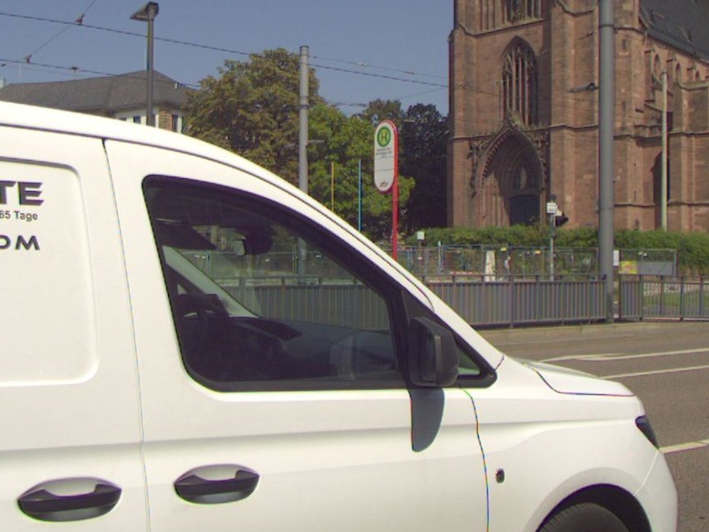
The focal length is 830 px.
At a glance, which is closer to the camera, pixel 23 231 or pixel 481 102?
pixel 23 231

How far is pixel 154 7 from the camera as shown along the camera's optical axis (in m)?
1.97

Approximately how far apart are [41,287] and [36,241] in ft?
0.37

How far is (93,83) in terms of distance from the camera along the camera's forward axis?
1.86 meters

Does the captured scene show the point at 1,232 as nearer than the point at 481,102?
Yes

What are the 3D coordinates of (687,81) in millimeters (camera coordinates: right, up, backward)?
(27702, 15218, -75680)

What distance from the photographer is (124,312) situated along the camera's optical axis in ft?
9.97

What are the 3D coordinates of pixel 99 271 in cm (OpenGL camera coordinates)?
(-58, -1, -182)

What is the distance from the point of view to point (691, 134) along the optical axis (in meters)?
75.3

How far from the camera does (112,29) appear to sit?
1946mm

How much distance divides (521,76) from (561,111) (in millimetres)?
5994

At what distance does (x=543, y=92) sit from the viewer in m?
72.0

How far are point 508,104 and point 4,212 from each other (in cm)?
7471

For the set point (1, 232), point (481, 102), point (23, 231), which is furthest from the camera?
point (481, 102)

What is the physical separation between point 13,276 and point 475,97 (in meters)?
76.5

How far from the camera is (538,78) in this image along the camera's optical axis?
72222 millimetres

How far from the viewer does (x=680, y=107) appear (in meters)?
75.8

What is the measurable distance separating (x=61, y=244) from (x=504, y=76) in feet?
251

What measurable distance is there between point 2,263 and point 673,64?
297ft

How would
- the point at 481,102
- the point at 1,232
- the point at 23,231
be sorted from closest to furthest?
the point at 1,232 < the point at 23,231 < the point at 481,102

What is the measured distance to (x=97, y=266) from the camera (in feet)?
6.19

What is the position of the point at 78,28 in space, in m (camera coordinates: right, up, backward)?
(-0.67, 0.55, -1.91)
